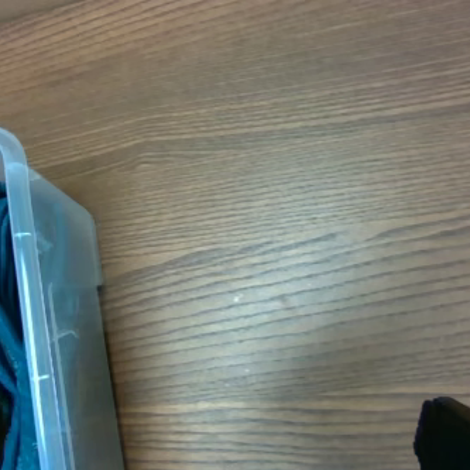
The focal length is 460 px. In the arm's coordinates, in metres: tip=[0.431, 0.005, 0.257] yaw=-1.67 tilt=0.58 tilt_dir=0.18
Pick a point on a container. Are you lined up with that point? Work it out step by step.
Container: at (24, 212)
Where the gripper would land: (275, 341)
Gap right in the image ≈ -0.136 m
Gap up in the image ≈ 0.079 m
Image right, in the arm's axes = (cos(yaw), sin(yaw)) = (cos(-1.67), sin(-1.67)) = (-0.099, -0.995)
Image up, in the arm's axes = (-sin(yaw), cos(yaw)) = (0.995, -0.099)
Move = gap right × image right + gap up × image up = -0.136 × (-0.099, -0.995) + 0.079 × (0.995, -0.099) = (0.092, 0.127) m
Target = tip + move = (0.431, 0.005) + (0.092, 0.127) = (0.523, 0.132) m
Length of the move = √(0.092² + 0.127²) = 0.157 m
Lined up (within 0.02 m)? 0.157 ≥ 0.02, so no
